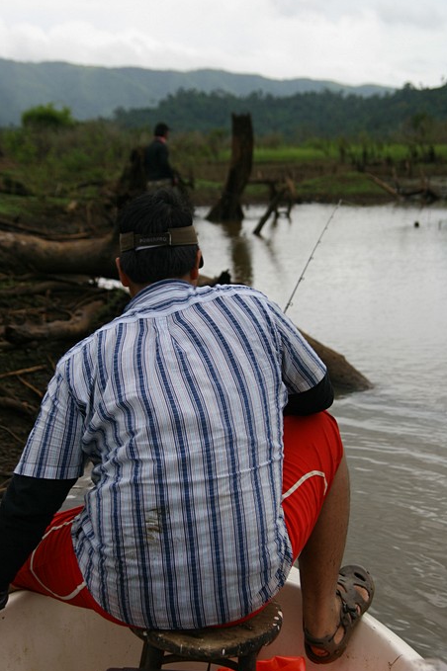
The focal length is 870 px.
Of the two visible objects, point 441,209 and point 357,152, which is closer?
point 441,209

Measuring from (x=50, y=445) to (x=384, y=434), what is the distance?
3646 millimetres

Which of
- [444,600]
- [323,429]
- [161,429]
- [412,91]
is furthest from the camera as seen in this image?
[412,91]

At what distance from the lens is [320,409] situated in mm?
2038

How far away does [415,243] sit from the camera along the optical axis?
48.6 ft

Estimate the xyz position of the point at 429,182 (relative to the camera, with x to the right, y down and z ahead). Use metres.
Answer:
(5.76, -4.28, 24.59)

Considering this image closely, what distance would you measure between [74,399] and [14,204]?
43.9ft

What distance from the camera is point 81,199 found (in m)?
15.5

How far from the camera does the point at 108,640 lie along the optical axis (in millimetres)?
2249

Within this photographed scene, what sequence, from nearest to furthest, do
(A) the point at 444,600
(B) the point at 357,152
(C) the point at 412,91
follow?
(A) the point at 444,600 → (B) the point at 357,152 → (C) the point at 412,91

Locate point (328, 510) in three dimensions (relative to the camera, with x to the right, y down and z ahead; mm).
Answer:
(256, 425, 2120)

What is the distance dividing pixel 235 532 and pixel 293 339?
0.44m

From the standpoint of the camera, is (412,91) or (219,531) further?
(412,91)

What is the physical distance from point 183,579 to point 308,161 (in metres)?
32.5

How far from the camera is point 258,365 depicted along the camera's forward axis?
178 cm

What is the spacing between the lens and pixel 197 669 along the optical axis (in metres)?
2.26

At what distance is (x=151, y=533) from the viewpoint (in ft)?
5.48

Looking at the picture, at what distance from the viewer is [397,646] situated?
203 centimetres

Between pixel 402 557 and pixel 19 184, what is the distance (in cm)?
1361

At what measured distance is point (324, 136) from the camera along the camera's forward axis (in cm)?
4627

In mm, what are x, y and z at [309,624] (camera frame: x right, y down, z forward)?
(211, 713, 2147)

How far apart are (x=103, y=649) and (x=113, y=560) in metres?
0.66
